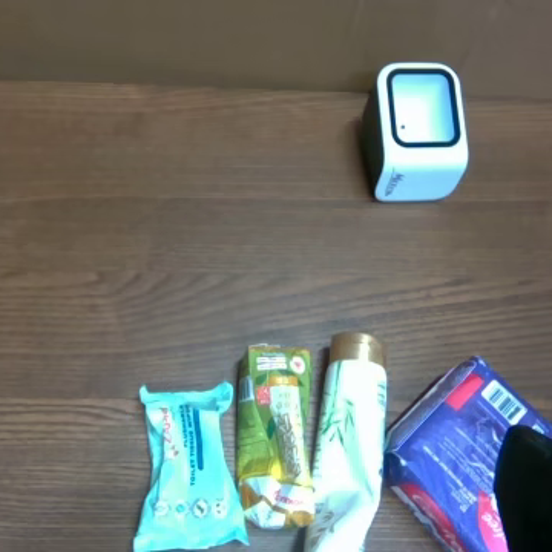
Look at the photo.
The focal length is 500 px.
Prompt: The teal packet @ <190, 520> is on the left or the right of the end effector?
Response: left

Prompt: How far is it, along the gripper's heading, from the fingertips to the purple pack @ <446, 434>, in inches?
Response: 8.5in

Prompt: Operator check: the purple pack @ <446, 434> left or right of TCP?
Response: right

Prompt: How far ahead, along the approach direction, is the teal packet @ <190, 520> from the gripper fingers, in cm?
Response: 17.9cm

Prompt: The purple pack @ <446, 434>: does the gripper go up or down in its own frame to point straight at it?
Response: down

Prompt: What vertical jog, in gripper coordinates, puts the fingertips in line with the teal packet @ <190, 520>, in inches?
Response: down: 9.8in

